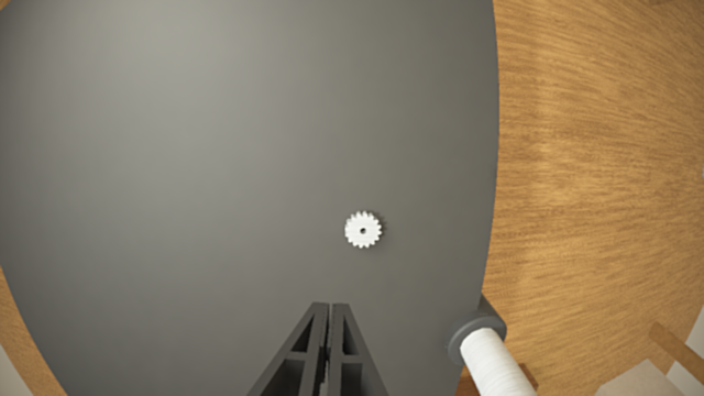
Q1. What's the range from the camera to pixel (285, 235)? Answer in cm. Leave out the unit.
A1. 30.9

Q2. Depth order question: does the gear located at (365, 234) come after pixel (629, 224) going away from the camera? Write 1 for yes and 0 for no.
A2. 0

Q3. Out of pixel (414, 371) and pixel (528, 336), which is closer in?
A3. pixel (414, 371)

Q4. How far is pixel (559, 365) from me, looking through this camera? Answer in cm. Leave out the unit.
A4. 138.8

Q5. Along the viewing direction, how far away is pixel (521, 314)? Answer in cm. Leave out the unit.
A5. 123.8

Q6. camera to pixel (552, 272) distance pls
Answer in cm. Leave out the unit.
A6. 118.8

